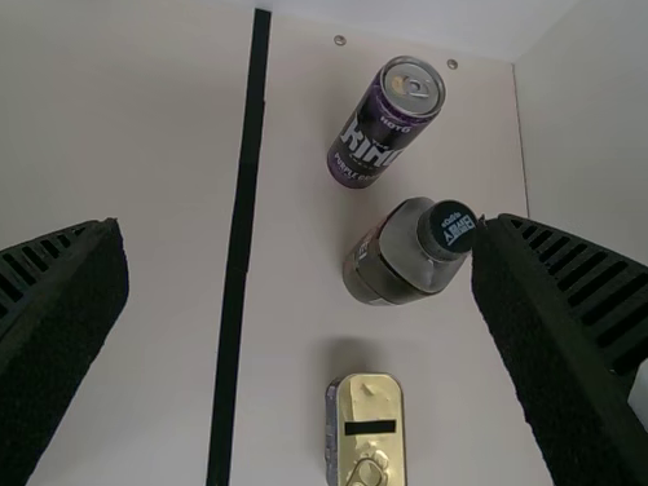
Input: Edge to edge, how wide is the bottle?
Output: 6.6 cm
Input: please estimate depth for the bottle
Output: 37.3 cm
